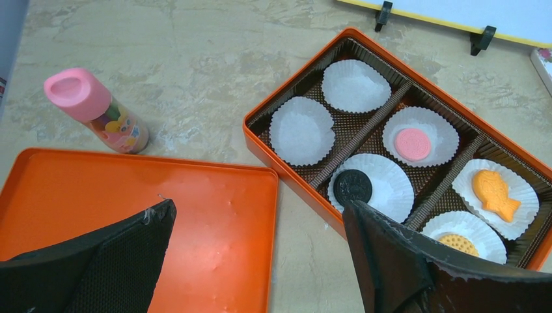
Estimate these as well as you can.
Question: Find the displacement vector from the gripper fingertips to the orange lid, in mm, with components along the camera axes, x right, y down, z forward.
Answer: (-64, 100, 161)

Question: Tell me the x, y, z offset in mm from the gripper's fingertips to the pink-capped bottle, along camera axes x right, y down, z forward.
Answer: (-173, -85, 97)

